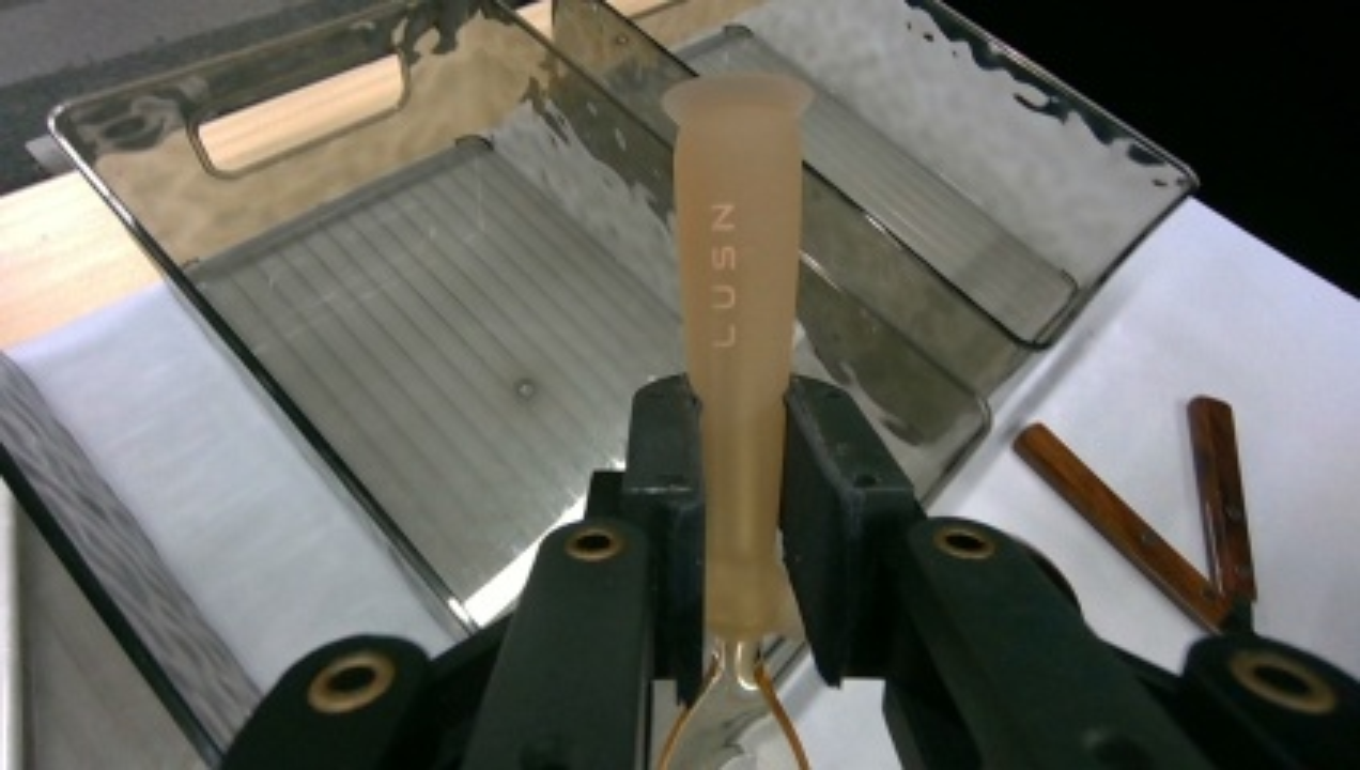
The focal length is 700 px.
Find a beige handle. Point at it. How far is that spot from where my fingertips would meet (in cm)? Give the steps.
Where the fingertips would meet: at (738, 431), depth: about 11.4 cm
Beige handle: at (732, 113), depth: about 7.9 cm
Ahead = object depth - fingertip depth = 7.9 - 11.4 = -3.5 cm
Right of the fingertips: about -0.3 cm
Down from the fingertips: about -3.8 cm
Straight-line distance = sqrt(ahead^2 + right^2 + down^2) = sqrt((-3.5)^2 + (-0.3)^2 + (-3.8)^2) = 5.2 cm
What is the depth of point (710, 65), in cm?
40.1
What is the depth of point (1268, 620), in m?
0.28
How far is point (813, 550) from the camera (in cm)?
7.9
